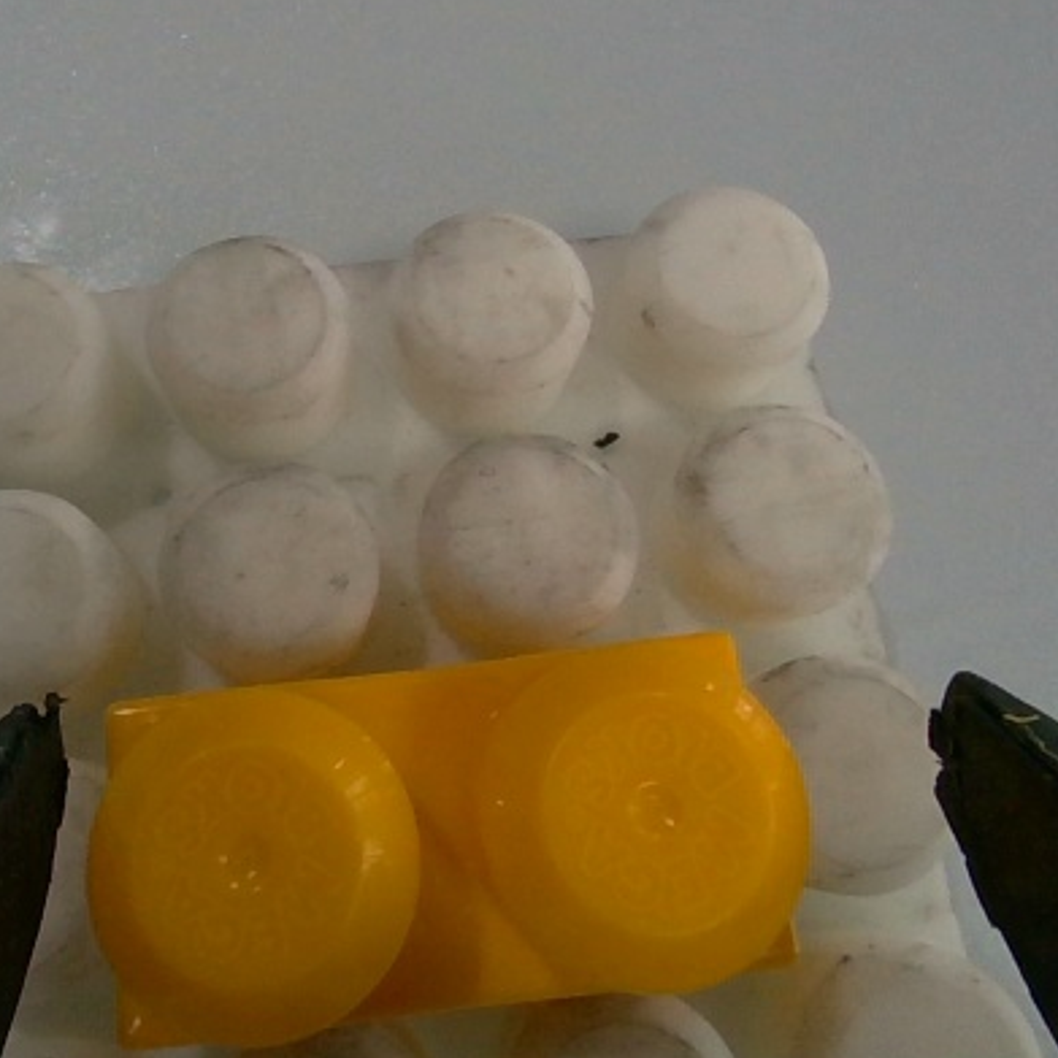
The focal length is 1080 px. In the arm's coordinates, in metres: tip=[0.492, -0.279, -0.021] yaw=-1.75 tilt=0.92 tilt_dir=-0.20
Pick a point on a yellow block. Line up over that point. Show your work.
Yellow block: at (326, 851)
Spot straight below the gripper: (465, 686)
Offset right in the picture ≈ -0.013 m
Offset up in the picture ≈ -0.014 m
Picture right, in the arm's axes = (cos(yaw), sin(yaw)) = (cos(-1.75), sin(-1.75)) = (-0.178, -0.984)
Picture up, in the arm's axes = (-sin(yaw), cos(yaw)) = (0.984, -0.178)
Move = offset right × picture right + offset up × picture up = -0.013 × (-0.178, -0.984) + (-0.014) × (0.984, -0.178) = (-0.011, 0.015) m
New position = tip + move = (0.492, -0.279) + (-0.011, 0.015) = (0.481, -0.264) m
Length of the move = √((-0.011)² + 0.015²) = 0.019 m
Lined up before the move (within 0.02 m)? 0.019 < 0.02, so yes
